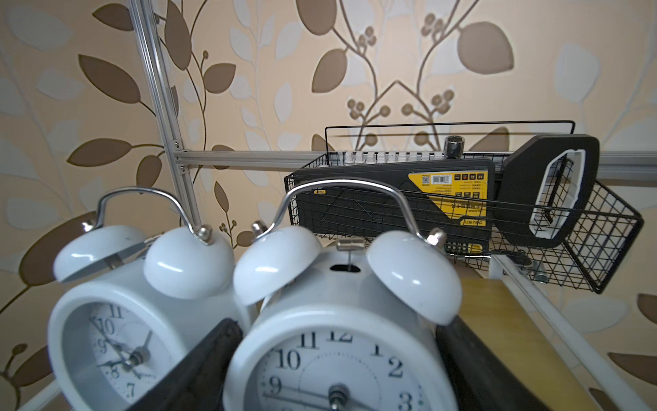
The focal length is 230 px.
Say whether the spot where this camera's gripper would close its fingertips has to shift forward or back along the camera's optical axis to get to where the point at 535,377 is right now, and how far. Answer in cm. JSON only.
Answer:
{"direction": "forward", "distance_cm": 4.1}

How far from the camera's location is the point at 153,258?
0.097 meters

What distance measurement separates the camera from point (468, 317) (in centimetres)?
18.1

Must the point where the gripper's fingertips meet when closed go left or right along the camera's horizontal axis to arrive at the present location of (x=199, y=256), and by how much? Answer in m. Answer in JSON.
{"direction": "left", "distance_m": 0.061}

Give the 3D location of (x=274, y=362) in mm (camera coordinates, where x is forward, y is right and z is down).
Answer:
(71, -18, 46)

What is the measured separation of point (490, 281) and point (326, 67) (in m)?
0.411

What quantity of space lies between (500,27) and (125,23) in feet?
2.605

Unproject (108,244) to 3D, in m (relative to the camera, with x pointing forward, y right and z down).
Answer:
(0.114, -0.113, 0.020)

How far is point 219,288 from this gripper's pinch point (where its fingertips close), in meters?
0.059

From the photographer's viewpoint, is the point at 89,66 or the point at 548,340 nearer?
the point at 548,340

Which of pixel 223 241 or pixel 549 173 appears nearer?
pixel 223 241

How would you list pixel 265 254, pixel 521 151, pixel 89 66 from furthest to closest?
pixel 89 66, pixel 521 151, pixel 265 254

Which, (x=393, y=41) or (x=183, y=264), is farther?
(x=393, y=41)

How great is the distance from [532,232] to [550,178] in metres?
0.063

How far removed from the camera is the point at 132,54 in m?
0.569

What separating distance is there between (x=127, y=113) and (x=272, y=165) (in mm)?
397

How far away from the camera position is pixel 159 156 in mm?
636

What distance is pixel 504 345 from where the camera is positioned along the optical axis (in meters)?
0.157

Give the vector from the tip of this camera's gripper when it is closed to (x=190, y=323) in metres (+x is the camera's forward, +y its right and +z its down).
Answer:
(0.004, -0.063, -0.001)

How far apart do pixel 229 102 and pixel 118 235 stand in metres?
0.512

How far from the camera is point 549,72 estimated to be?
1.052 feet

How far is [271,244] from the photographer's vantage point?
3.34 inches

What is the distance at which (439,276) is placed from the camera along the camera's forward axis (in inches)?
2.98

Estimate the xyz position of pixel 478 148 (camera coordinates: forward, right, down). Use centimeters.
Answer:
(37.6, 23.7, -8.1)

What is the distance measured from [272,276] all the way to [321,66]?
44.8 cm

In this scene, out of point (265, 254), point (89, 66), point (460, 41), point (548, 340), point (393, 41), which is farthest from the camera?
point (89, 66)

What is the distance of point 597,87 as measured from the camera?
306 mm
